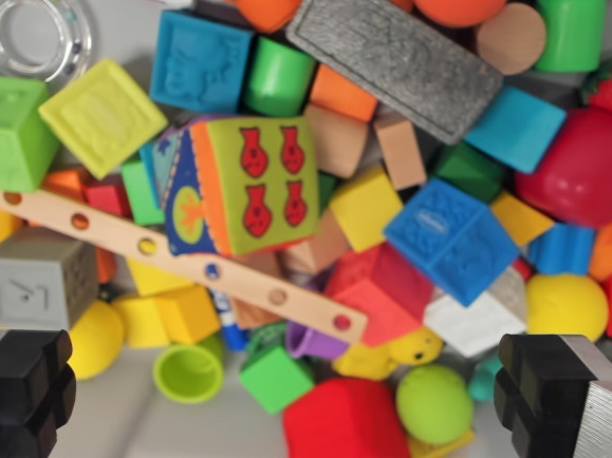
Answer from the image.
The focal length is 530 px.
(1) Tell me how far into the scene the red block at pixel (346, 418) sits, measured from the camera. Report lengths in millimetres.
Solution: 411
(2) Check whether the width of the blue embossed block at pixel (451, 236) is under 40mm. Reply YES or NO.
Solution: NO
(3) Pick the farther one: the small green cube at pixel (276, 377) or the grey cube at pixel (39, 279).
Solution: small green cube
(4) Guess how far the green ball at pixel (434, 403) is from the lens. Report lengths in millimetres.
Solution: 423
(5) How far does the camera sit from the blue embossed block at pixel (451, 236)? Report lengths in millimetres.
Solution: 331
